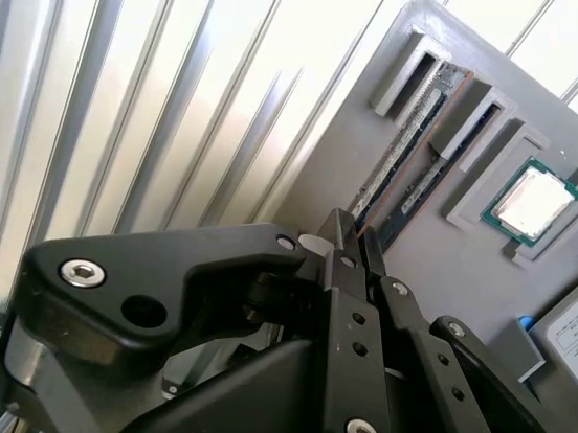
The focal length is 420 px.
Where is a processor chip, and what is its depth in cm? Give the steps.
Pixel: (535, 198)
Endpoints: (506, 233), (556, 176)
Span in the image = √((556 − 506)² + (233 − 176)²) = 76 px
Physical span ≈ 3.6 cm
Distance = focal length × physical span ÷ span in the image = 420 × 3.6 ÷ 76 = 19.9 cm
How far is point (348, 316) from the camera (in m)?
0.093
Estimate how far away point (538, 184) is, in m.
0.202
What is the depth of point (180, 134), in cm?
20.5
